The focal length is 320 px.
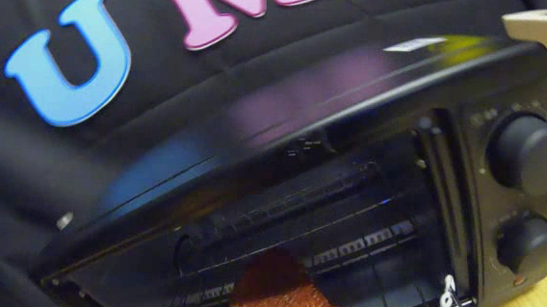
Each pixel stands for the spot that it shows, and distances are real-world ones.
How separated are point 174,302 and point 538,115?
29.3 cm

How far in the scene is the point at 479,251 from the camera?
0.12 meters

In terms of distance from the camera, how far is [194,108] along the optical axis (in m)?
0.64

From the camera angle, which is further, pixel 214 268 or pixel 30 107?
pixel 30 107

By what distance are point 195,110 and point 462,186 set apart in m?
0.59

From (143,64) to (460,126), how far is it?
2.120 ft

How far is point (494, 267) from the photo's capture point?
127mm

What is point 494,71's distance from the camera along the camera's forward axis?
0.09 meters

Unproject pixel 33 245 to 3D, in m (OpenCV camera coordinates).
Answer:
(-0.630, 0.240, 0.609)

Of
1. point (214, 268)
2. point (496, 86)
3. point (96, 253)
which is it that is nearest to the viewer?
point (496, 86)

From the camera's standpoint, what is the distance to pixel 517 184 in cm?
10.2

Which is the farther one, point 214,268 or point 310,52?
point 310,52

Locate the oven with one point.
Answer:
[332, 158]

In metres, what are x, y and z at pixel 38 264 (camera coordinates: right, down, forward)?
(-0.145, 0.069, 0.141)

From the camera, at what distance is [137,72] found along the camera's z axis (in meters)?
0.61

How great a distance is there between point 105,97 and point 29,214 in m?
0.39

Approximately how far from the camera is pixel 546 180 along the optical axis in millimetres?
99

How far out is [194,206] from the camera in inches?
4.52
